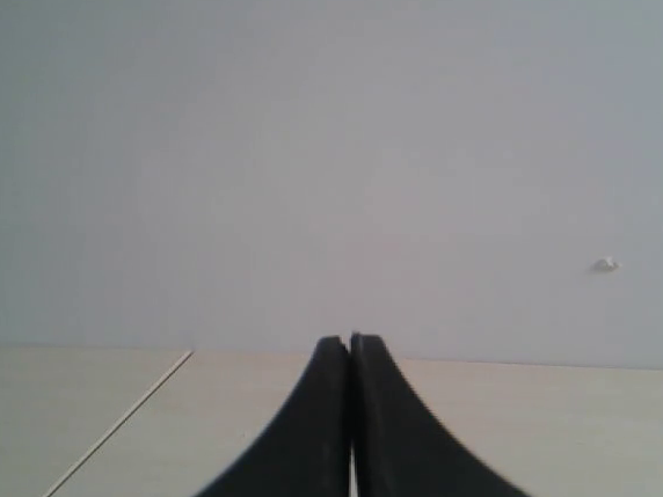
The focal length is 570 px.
Measured from the camera, the closer of the surface at (129, 242) and the surface at (260, 52) is the surface at (260, 52).
Measured point to point, the surface at (425, 463) and the surface at (410, 182) are 0.593 metres apart.
By my estimate, the surface at (425, 463) is 0.073 metres from the camera.
The z-distance from the camera to the surface at (578, 315) is 0.660 metres.
From the viewpoint of this photo, the surface at (129, 481) is 0.527 metres away.
